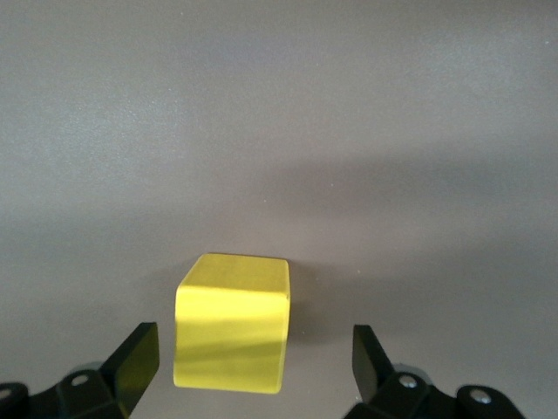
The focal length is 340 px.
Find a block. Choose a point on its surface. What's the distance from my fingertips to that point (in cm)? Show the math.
Where the fingertips would meet: pixel (258, 333), depth: about 16.4 cm
Block: pixel (234, 322), depth: about 14.6 cm
Ahead = object depth - fingertip depth = 14.6 - 16.4 = -1.8 cm
Right of the fingertips: about -1.0 cm
Down from the fingertips: about -1.1 cm
Distance = sqrt(ahead^2 + right^2 + down^2) = sqrt((-1.8)^2 + (-1.0)^2 + (-1.1)^2) = 2.3 cm
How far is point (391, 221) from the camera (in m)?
0.186
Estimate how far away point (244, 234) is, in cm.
18.9
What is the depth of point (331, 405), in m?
0.207
